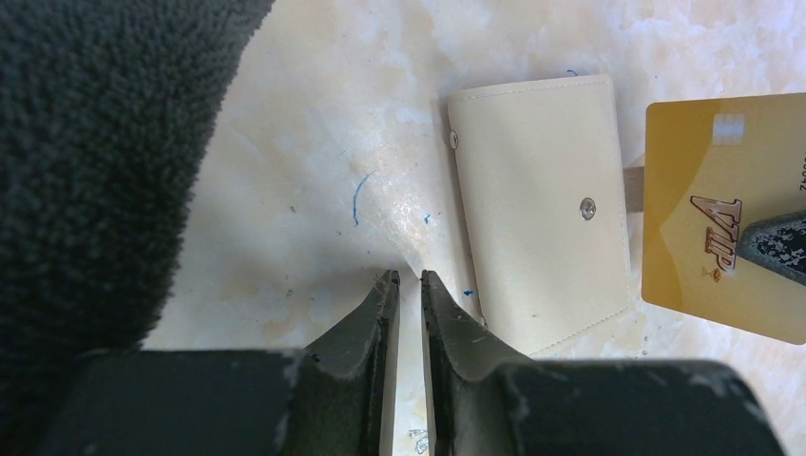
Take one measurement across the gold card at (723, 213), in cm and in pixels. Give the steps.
Physical size ≈ 8.3 cm
Opposite edges: (723, 99), (723, 323)
Size in pixels = 323 - 99 = 224 px
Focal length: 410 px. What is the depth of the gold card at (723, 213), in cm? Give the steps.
Depth = focal length × physical size / size in pixels = 410 × 8.3 / 224 = 15.2 cm
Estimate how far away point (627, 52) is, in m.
0.184
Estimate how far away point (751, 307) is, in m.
0.146
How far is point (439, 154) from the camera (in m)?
0.157
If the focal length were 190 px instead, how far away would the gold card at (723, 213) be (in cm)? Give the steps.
Depth = focal length × physical size / size in pixels = 190 × 8.3 / 224 = 7.0 cm
